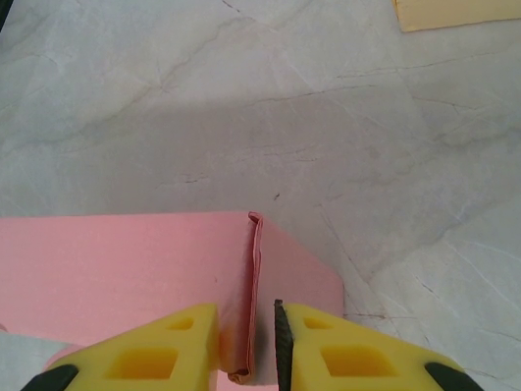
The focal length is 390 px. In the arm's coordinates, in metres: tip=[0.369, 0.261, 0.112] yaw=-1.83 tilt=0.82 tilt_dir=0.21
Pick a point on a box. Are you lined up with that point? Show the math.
Box: at (81, 265)
Where the gripper would land if lowered vertically: (249, 323)
Offset right in the picture ≈ -0.056 m
Offset up in the picture ≈ 0.014 m
Picture right, in the arm's axes = (cos(yaw), sin(yaw)) = (cos(-1.83), sin(-1.83)) = (-0.256, -0.967)
Picture up, in the arm's axes = (-sin(yaw), cos(yaw)) = (0.967, -0.256)
Move = offset right × picture right + offset up × picture up = -0.056 × (-0.256, -0.967) + 0.014 × (0.967, -0.256) = (0.028, 0.051) m
Goal = tip + move = (0.369, 0.261) + (0.028, 0.051) = (0.397, 0.312) m
Length of the move = √(0.028² + 0.051²) = 0.058 m
Lined up (within 0.02 m)? 0.058 ≥ 0.02, so no
